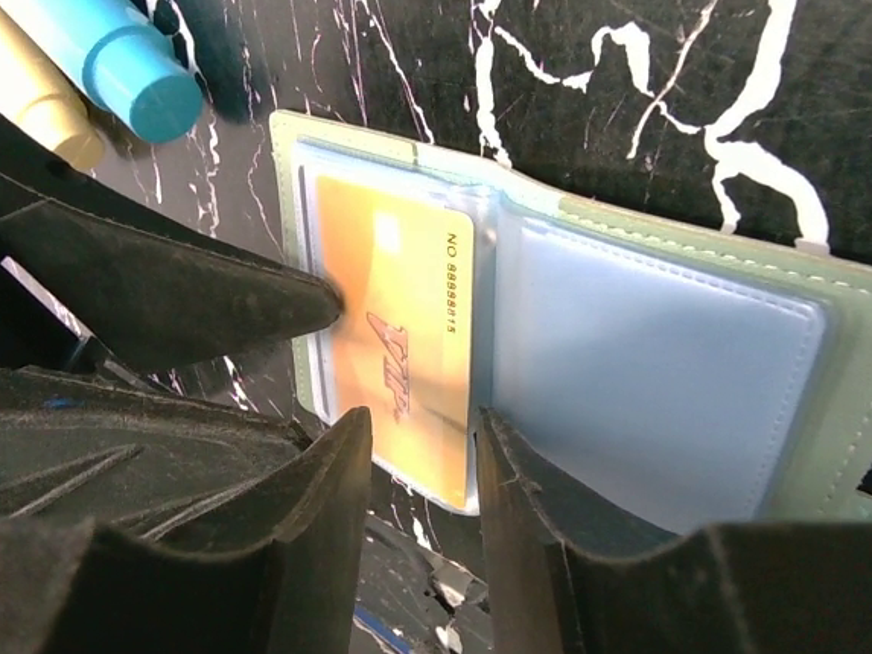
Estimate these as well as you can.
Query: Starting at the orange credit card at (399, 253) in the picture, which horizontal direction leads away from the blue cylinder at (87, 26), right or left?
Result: Right.
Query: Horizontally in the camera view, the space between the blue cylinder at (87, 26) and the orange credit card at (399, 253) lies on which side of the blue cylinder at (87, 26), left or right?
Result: Right.
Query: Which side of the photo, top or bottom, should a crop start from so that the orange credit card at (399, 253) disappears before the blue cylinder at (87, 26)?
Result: Bottom.
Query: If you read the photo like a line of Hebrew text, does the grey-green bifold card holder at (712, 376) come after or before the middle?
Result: Before.
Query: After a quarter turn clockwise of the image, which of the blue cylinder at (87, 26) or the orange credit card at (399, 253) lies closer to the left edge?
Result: The orange credit card.
